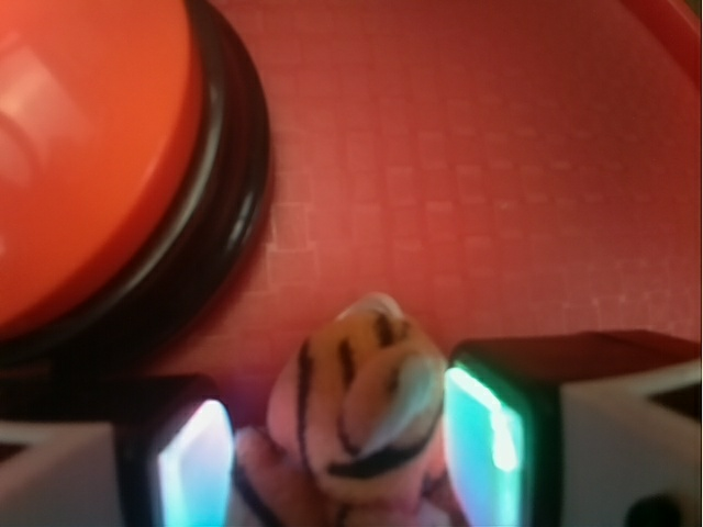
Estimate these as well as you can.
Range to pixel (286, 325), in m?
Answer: 0.074 meters
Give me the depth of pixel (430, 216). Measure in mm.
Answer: 82 millimeters
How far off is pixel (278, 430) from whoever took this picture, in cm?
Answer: 6.3 centimeters
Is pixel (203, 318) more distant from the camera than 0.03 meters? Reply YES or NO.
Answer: YES
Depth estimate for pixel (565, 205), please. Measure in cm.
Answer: 8.6 centimeters
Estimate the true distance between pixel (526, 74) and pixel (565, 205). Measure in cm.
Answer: 3.6 centimeters
